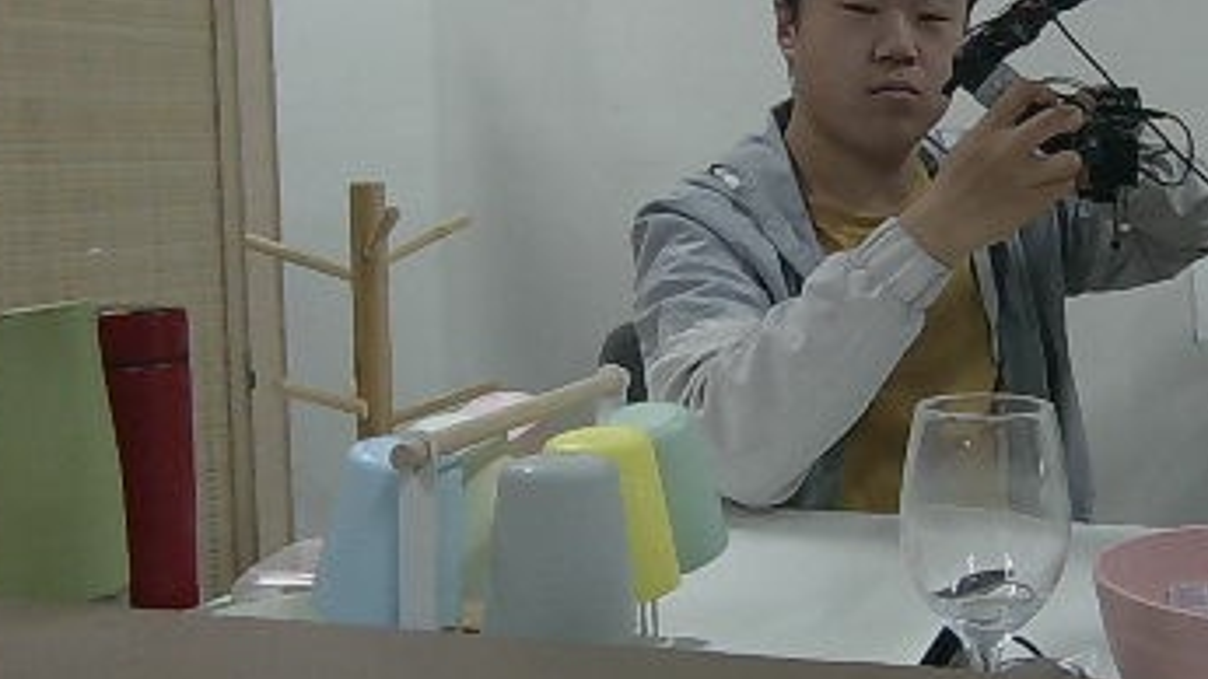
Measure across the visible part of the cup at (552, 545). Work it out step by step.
Physical size ≈ 6.2 cm
Edge pixels: (490, 541), (623, 551)
Size in the image = sqrt((623 - 490)^2 + (551 - 541)^2) = 133 px
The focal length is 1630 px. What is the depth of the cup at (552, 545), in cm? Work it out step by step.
Distance from the camera = focal length * physical size / size in the image = 1630 * 6.2 / 133 = 76.0 cm
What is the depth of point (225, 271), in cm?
193.1
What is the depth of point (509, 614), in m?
0.762
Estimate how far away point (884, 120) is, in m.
1.413
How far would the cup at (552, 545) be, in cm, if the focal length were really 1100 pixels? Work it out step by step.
Distance from the camera = focal length * physical size / size in the image = 1100 * 6.2 / 133 = 51.3 cm
